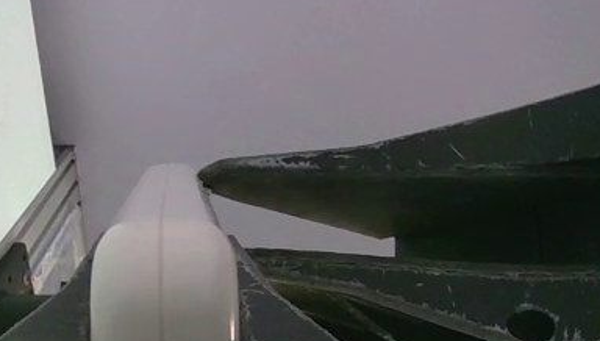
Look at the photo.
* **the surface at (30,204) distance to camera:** 66.2 cm
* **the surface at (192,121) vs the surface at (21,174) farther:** the surface at (192,121)
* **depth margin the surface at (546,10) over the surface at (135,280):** 68.4 cm
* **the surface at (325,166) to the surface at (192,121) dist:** 62.4 cm
